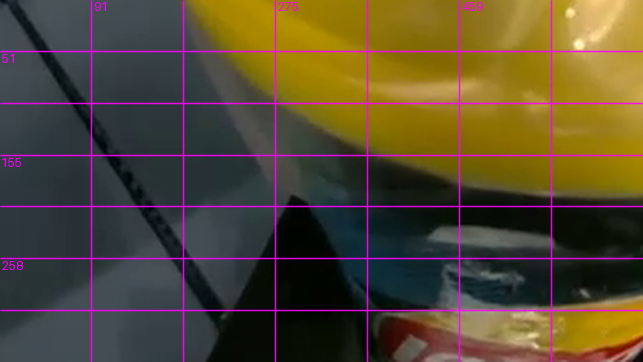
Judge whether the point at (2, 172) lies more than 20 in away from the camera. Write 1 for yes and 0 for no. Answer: 0
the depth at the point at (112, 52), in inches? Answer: 11.9 in
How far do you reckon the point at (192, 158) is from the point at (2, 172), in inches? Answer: 2.8 in
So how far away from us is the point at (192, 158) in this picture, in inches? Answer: 10.8 in
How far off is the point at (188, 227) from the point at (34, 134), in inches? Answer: 3.1 in
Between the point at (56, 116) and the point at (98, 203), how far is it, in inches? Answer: 1.8 in
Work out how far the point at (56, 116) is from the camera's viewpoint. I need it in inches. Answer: 11.3 in
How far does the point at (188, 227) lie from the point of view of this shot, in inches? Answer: 10.2 in
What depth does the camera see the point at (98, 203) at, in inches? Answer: 10.6 in
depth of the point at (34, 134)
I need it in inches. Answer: 11.2 in
